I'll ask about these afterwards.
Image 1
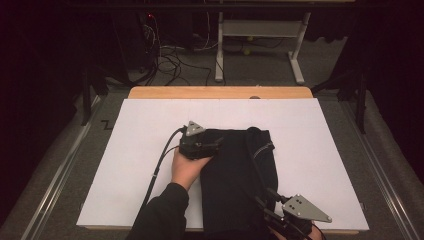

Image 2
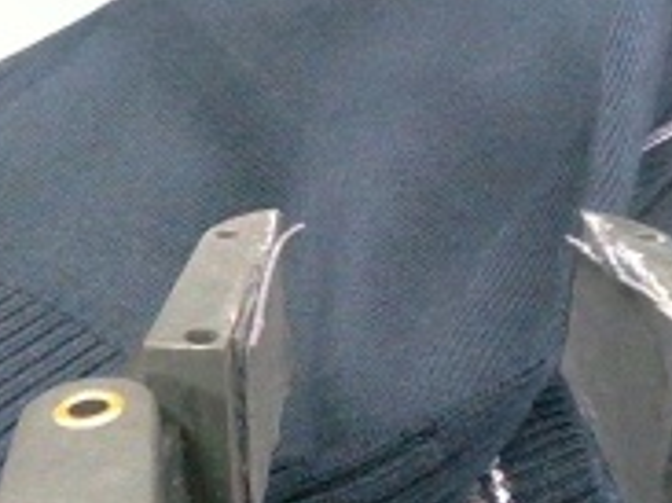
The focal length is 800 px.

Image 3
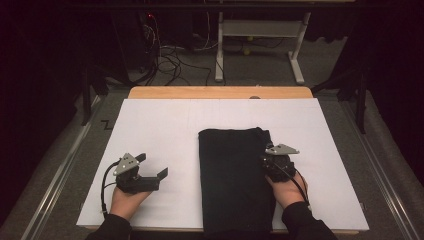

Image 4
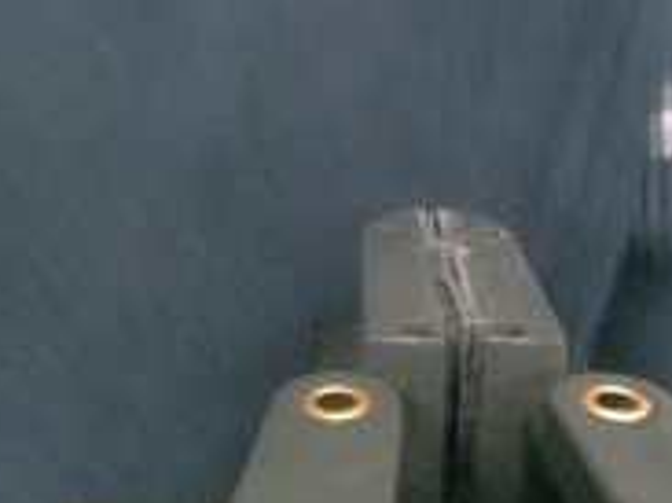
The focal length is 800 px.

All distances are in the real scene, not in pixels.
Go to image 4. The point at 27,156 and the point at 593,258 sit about 0.098 m from each other.
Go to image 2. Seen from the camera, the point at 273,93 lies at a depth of 0.237 m.
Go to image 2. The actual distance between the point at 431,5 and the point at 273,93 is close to 0.075 m.
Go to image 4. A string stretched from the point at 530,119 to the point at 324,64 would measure 0.044 m.
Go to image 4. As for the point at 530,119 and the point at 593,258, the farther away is the point at 530,119.
